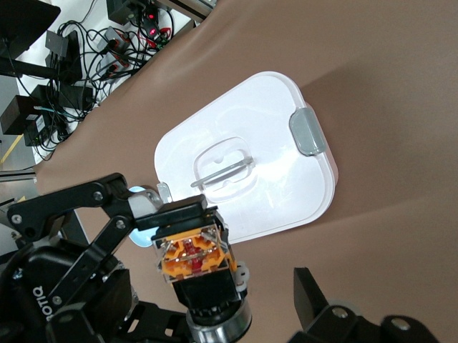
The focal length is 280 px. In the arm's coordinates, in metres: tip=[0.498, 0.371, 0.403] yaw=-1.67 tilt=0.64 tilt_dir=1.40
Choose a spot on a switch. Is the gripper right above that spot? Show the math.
Switch: at (195, 251)
Spot straight below the gripper: (227, 265)
Gap right in the picture ≈ -0.016 m
Gap up in the picture ≈ 0.009 m
Picture right, in the arm's axes = (cos(yaw), sin(yaw)) = (cos(-1.67), sin(-1.67)) = (-0.099, -0.995)
Picture up, in the arm's axes = (-sin(yaw), cos(yaw)) = (0.995, -0.099)
Move = gap right × picture right + gap up × picture up = -0.016 × (-0.099, -0.995) + 0.009 × (0.995, -0.099) = (0.011, 0.015) m
Target = tip + move = (0.498, 0.371) + (0.011, 0.015) = (0.509, 0.386) m
Length of the move = √(0.011² + 0.015²) = 0.019 m
Lined up (within 0.02 m)? 0.019 < 0.02, so yes
